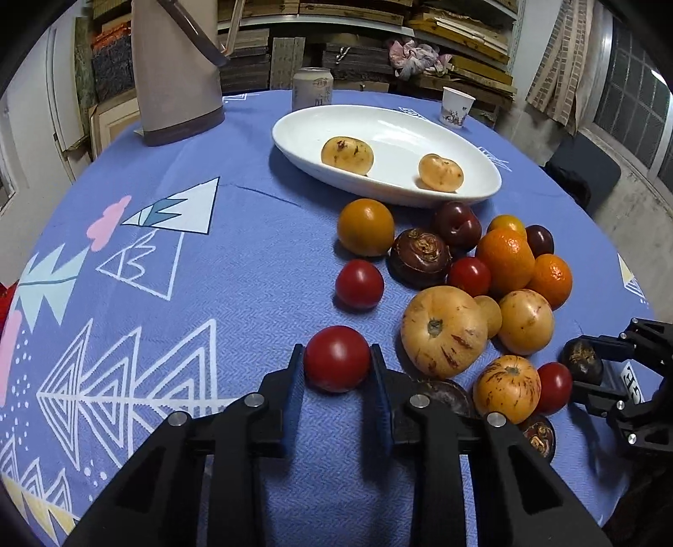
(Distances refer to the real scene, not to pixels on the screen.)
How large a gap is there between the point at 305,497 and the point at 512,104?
6.720 feet

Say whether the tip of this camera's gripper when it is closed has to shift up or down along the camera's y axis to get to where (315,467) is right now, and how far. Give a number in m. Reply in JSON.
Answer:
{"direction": "down", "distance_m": 0.047}

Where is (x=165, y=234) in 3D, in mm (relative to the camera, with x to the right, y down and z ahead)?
(-141, -42, 176)

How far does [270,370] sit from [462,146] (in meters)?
0.352

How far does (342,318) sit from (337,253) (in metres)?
0.050

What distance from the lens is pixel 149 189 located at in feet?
0.710

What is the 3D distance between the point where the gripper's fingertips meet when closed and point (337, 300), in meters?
0.035

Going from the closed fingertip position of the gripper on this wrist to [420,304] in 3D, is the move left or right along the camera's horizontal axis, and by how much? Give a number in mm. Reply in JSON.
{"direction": "right", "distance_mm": 41}

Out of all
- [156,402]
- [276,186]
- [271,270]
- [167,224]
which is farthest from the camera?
[276,186]

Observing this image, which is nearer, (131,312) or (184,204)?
(131,312)

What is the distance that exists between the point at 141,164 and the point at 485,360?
1.457 feet

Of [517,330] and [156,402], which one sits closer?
[156,402]

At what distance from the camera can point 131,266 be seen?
153mm

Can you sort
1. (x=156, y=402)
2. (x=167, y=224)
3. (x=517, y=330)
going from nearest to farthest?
1. (x=156, y=402)
2. (x=517, y=330)
3. (x=167, y=224)

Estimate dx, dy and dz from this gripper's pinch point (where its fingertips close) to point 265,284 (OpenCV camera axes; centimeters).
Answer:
(-4.5, -3.6, 2.5)

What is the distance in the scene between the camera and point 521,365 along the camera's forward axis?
105 mm

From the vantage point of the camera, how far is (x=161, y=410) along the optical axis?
0.330 ft

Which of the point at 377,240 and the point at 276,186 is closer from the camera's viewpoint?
the point at 377,240

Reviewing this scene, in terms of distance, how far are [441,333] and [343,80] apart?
4.718 ft

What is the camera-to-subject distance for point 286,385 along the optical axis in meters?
0.089

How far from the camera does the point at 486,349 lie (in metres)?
0.140

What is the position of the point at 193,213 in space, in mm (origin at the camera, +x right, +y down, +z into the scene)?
(-125, -63, 193)

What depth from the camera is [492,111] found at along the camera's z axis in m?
1.175

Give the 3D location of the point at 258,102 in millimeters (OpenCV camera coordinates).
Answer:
(-161, -375, 413)

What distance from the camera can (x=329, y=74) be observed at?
0.305 metres

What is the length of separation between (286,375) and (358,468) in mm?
58

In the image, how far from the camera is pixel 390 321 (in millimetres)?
148
